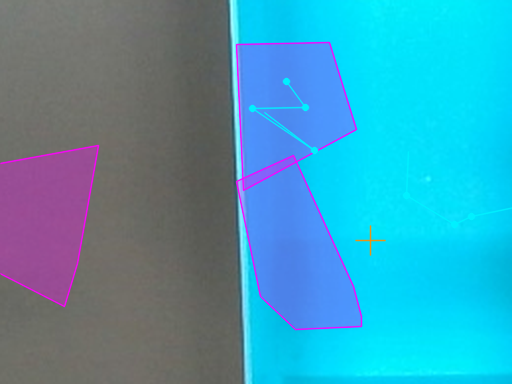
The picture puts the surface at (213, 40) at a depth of 48.6 cm.
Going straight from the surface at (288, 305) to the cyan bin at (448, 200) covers 12.9 cm.
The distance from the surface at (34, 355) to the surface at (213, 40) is 25.3 cm.
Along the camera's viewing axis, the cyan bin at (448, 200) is 50.0 cm out.
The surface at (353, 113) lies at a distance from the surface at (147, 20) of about 14.3 cm.
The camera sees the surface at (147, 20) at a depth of 48.6 cm.
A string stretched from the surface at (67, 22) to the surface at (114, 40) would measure 3.1 cm.
